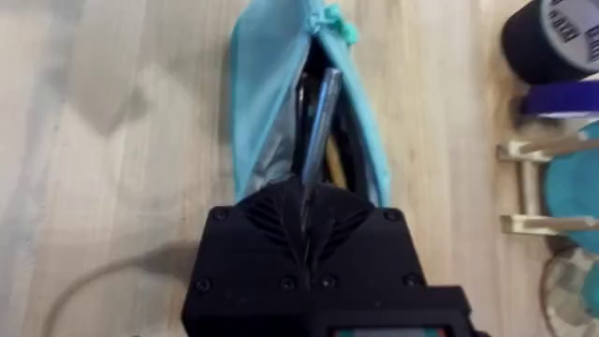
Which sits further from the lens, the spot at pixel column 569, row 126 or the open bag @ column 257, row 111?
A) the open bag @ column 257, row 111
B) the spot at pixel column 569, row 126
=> B
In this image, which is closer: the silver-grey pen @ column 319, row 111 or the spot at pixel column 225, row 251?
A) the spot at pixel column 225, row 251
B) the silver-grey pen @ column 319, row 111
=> A
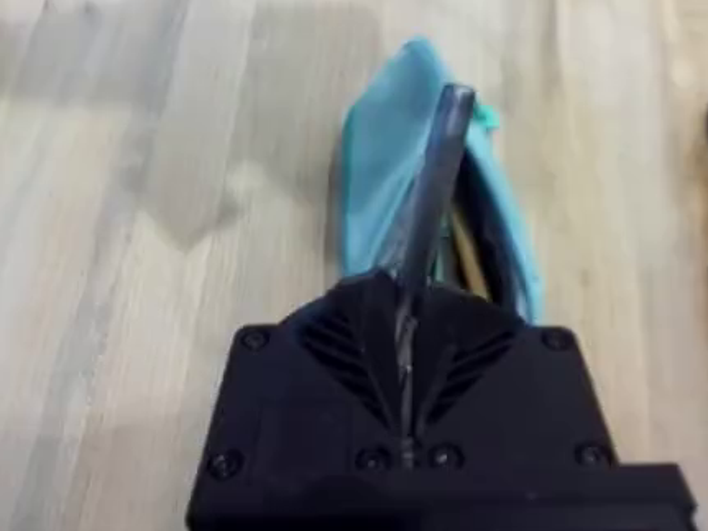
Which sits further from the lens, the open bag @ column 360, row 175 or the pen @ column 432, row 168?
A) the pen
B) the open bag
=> B
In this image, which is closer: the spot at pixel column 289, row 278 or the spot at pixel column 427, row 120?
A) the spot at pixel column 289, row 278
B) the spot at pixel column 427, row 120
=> B
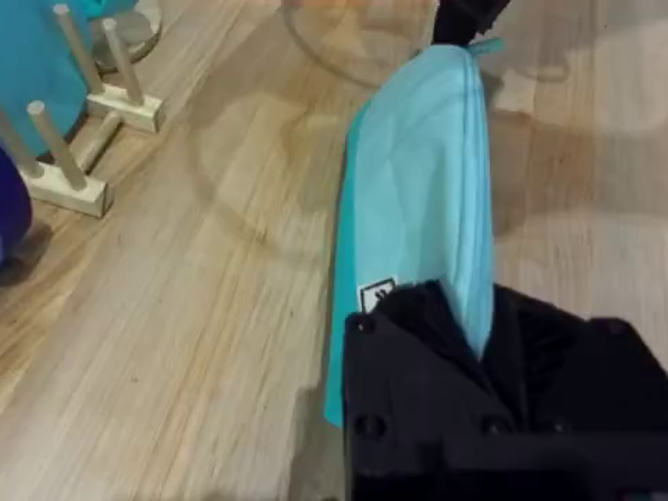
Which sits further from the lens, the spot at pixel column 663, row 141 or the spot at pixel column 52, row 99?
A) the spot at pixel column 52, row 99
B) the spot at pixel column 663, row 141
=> B
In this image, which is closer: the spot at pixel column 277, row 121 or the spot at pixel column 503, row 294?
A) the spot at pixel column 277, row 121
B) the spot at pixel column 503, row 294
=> B
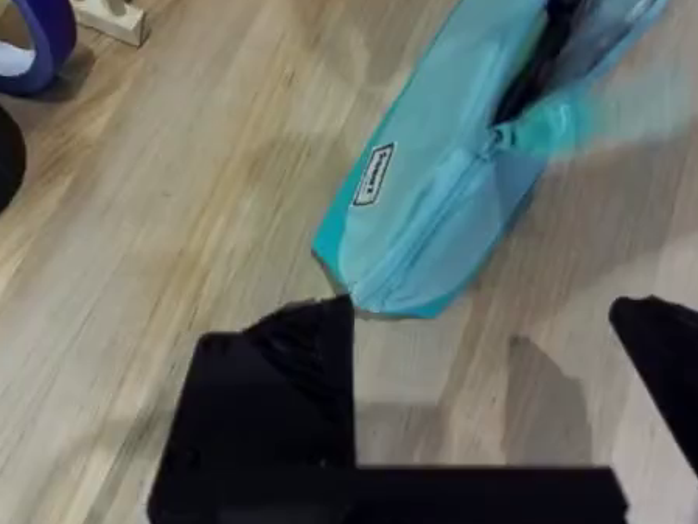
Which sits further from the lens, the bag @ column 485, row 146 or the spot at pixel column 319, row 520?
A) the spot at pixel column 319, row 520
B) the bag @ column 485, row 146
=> B
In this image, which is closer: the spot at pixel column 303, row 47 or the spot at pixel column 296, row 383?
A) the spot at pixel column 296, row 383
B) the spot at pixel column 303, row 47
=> A
